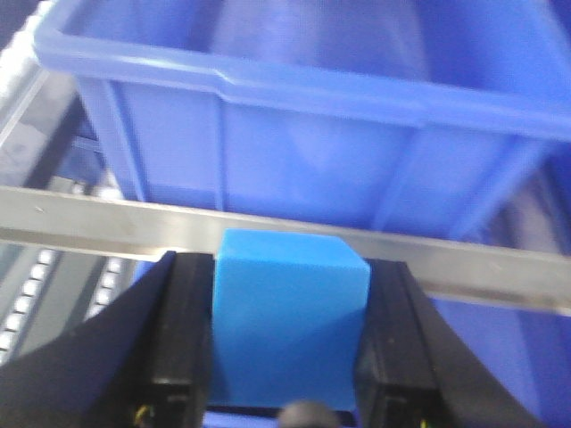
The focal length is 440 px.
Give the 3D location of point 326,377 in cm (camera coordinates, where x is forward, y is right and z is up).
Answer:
(10.8, 1.2, -4.4)

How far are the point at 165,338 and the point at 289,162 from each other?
0.836 ft

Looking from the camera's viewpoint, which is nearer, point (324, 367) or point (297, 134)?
point (324, 367)

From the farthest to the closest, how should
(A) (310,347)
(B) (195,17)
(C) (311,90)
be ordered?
1. (B) (195,17)
2. (C) (311,90)
3. (A) (310,347)

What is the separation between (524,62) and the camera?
13.04 inches

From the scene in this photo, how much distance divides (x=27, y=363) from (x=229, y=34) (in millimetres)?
557

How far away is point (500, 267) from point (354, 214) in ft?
0.449

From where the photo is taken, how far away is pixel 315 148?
31.5 centimetres

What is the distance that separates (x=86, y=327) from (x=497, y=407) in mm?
68

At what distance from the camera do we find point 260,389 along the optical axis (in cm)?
10.8

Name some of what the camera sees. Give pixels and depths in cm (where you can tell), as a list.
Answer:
- shelf rail [90, 227]
- blue block [287, 322]: 10.2 cm

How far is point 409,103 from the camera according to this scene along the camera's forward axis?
0.890 ft

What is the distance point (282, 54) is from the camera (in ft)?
1.817

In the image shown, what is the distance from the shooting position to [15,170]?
0.387m

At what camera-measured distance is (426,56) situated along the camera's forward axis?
54.3 centimetres

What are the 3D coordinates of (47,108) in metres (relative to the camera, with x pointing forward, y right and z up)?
(0.422, -0.215, 0.082)

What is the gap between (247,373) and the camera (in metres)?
0.106
